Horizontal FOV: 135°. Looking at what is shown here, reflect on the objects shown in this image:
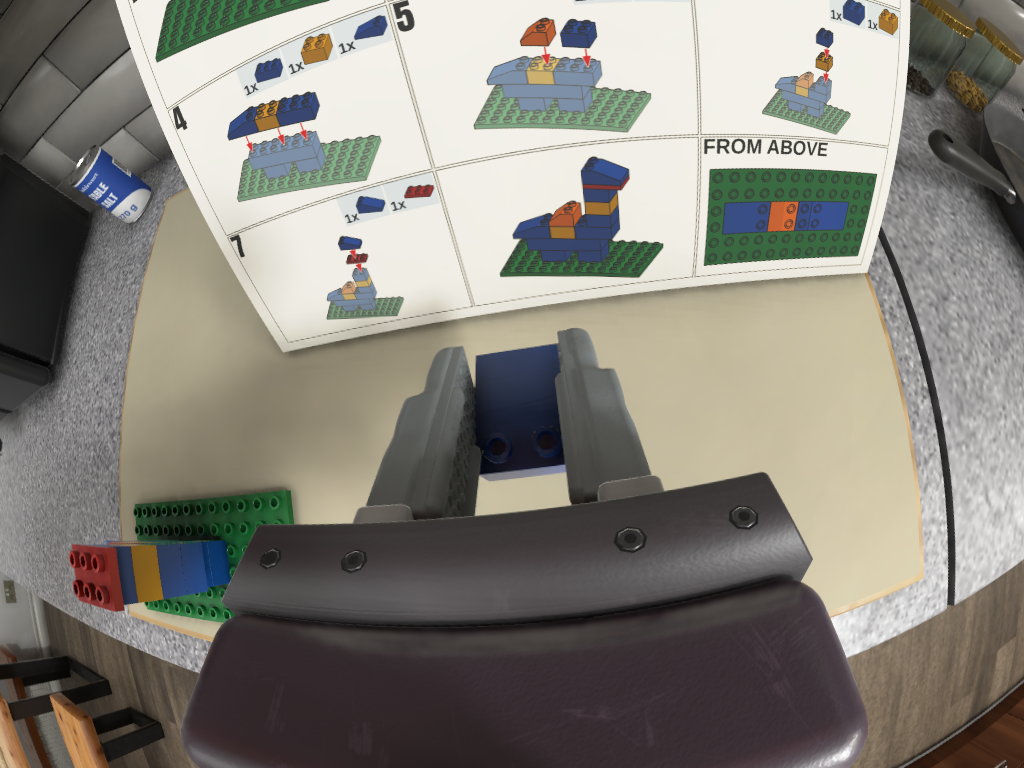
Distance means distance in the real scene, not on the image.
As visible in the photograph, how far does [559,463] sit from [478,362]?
5.1cm

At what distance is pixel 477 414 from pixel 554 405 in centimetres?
2.6

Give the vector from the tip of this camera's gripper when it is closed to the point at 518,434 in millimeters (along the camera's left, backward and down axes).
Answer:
(0, 12, 21)

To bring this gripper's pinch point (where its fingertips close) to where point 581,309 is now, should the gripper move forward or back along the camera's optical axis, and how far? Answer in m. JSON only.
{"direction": "forward", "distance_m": 0.105}

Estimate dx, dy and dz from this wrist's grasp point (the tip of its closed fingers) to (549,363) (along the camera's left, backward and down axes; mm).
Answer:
(-12, -3, -3)

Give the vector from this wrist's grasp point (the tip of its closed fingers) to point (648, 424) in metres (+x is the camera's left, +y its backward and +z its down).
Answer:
(-0.075, -0.083, 0.027)

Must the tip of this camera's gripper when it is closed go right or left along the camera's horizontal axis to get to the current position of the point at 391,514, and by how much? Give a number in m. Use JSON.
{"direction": "left", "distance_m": 0.026}

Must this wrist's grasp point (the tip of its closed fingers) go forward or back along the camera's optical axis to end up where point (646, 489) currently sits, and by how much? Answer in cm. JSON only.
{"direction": "back", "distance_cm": 7.7}

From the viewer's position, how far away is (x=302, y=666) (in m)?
0.046

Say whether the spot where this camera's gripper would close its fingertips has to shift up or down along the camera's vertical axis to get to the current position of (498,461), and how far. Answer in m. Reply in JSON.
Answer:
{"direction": "down", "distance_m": 0.028}

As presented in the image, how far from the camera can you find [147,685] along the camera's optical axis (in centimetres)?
114.0

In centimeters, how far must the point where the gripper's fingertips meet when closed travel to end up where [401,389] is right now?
13.1

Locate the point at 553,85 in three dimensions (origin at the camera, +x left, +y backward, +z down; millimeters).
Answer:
(-19, -165, -136)

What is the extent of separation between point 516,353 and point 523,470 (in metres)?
0.047

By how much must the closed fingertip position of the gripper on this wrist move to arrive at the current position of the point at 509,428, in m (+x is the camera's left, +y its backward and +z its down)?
(0.002, 0.011, 0.019)

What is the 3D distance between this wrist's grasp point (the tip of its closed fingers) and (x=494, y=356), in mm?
15

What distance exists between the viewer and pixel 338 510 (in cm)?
25.2

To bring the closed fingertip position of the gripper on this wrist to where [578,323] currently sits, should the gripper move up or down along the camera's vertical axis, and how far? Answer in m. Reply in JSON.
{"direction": "up", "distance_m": 0.032}

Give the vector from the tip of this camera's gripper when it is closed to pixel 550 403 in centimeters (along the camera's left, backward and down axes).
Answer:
(-1.1, 0.8, 1.1)

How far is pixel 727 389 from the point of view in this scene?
234 millimetres
